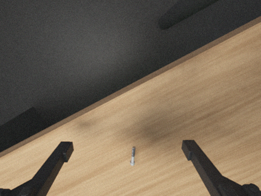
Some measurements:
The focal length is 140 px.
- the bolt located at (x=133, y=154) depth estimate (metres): 0.171
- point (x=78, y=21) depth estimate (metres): 0.958
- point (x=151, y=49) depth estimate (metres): 1.043
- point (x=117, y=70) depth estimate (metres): 1.071
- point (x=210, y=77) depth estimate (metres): 0.154
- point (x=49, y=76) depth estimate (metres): 1.054
